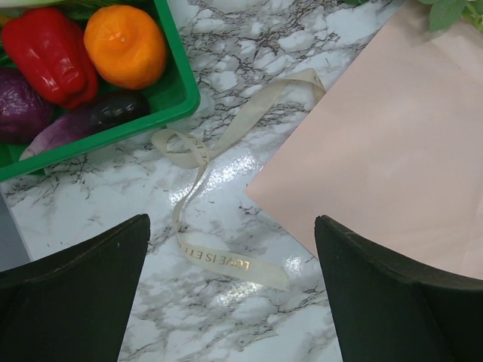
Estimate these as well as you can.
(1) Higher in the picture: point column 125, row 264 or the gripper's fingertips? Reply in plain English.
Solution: The gripper's fingertips are higher in the picture.
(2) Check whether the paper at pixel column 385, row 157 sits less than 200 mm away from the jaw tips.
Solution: no
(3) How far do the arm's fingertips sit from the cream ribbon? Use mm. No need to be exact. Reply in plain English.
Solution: The cream ribbon is 197 mm away.
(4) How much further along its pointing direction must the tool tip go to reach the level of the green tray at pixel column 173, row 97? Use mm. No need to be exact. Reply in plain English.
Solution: 208 mm or so.
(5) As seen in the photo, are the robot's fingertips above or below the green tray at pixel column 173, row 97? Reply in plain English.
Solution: The robot's fingertips appear below the green tray at pixel column 173, row 97 in the photo.
